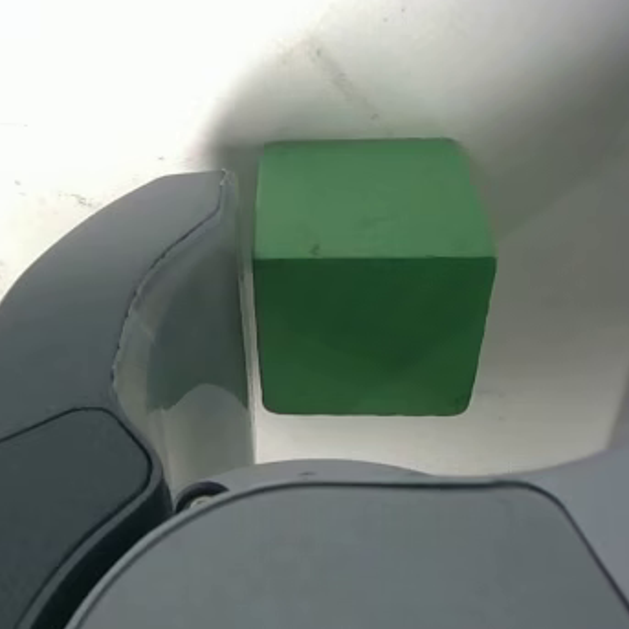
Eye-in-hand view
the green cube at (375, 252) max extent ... 0.053 metres
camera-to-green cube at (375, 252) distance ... 0.112 metres
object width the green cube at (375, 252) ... 0.037 metres
